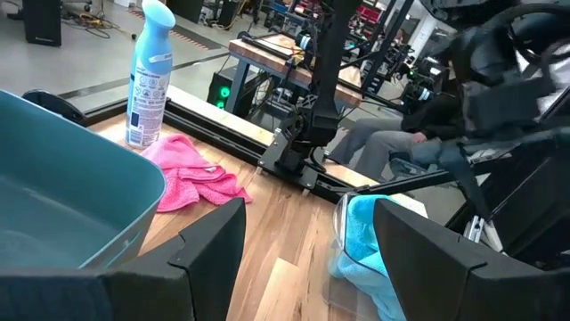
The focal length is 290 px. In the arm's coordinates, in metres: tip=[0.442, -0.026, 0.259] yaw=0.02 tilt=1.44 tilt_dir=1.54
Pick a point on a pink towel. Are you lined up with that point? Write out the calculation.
Pink towel: pixel (199, 178)
Spot straight below the gripper: below the image
Gap right in the image ≈ -0.083 m
Gap up in the image ≈ 0.328 m
Image right, in the arm's axes = (cos(yaw), sin(yaw)) = (cos(0.02), sin(0.02)) = (1.000, 0.020)
Image up, in the arm's axes = (-sin(yaw), cos(yaw)) = (-0.020, 1.000)
Move = gap right × image right + gap up × image up = -0.083 × (1.000, 0.020) + 0.328 × (-0.020, 1.000) = (-0.090, 0.326) m
Goal = tip + move = (0.442, -0.026) + (-0.090, 0.326) = (0.352, 0.300) m
Distance to move = √((-0.090)² + 0.326²) = 0.338 m
Lined up (within 0.02 m)? 0.338 ≥ 0.02, so no
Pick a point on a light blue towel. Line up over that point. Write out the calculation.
Light blue towel: pixel (357, 266)
Spot straight below the gripper: below the image
Gap right in the image ≈ 0.152 m
Gap up in the image ≈ 0.174 m
Image right, in the arm's axes = (cos(yaw), sin(yaw)) = (cos(0.02), sin(0.02)) = (1.000, 0.020)
Image up, in the arm's axes = (-sin(yaw), cos(yaw)) = (-0.020, 1.000)
Move = gap right × image right + gap up × image up = 0.152 × (1.000, 0.020) + 0.174 × (-0.020, 1.000) = (0.149, 0.177) m
Goal = tip + move = (0.442, -0.026) + (0.149, 0.177) = (0.591, 0.151) m
Distance to move = √(0.149² + 0.177²) = 0.231 m
Already lined up (within 0.02 m)? 0.231 ≥ 0.02, so no
